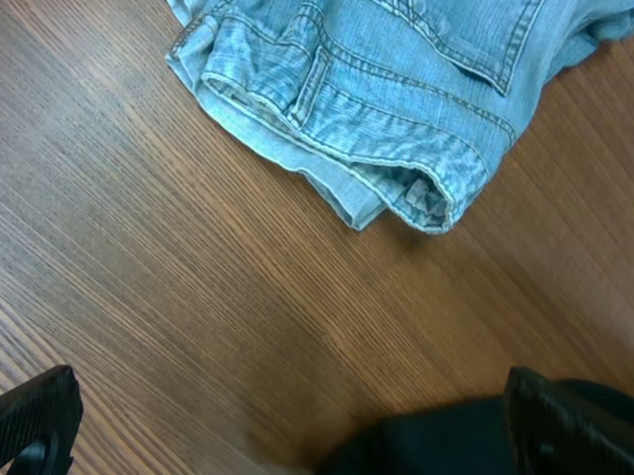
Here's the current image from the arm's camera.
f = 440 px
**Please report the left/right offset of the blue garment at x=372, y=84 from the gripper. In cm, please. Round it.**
Right 5 cm

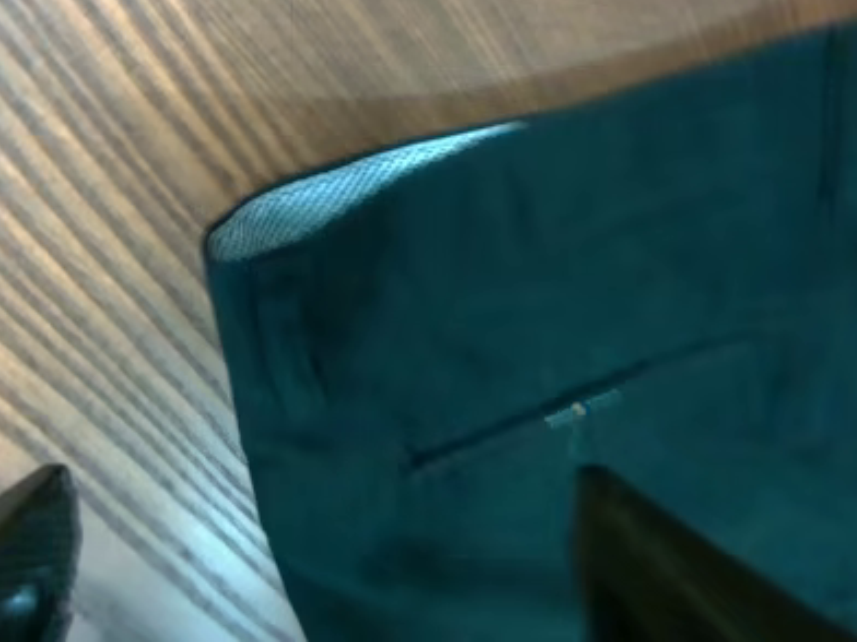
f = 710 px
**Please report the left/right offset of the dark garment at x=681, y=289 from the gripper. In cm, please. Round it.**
Right 11 cm

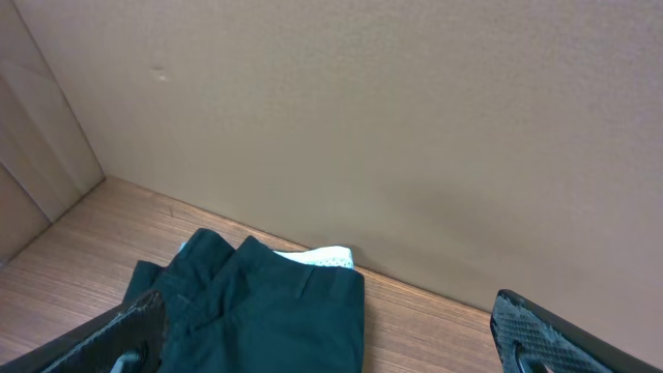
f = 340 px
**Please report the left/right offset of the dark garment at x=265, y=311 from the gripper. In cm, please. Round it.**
Left 8 cm

